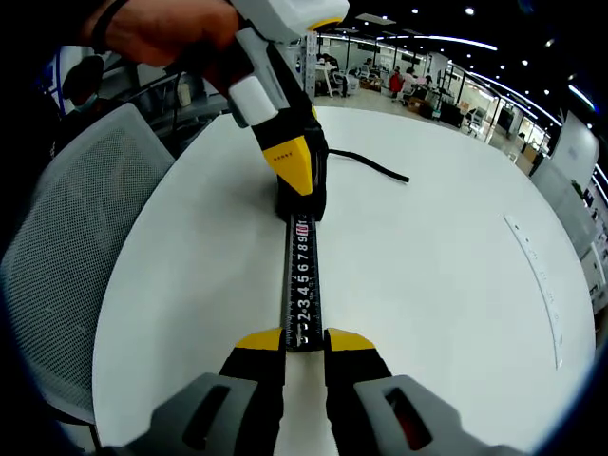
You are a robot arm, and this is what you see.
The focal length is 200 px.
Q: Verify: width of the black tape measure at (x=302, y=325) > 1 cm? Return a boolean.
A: True
